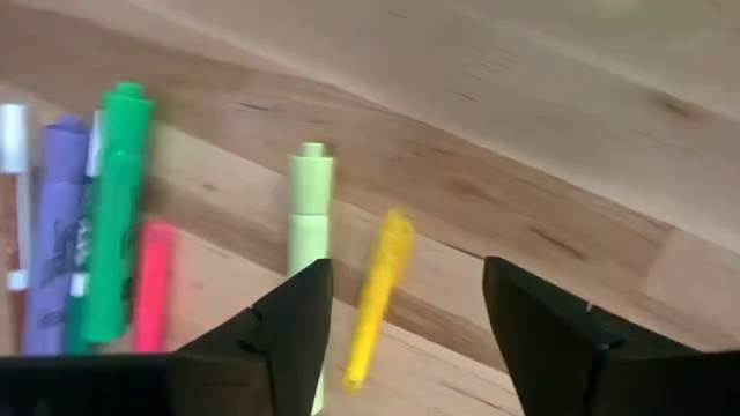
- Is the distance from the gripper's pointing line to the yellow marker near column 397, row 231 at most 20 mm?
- yes
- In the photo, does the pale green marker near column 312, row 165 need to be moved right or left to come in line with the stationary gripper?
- right
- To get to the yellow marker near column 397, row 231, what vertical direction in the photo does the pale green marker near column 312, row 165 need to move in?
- down
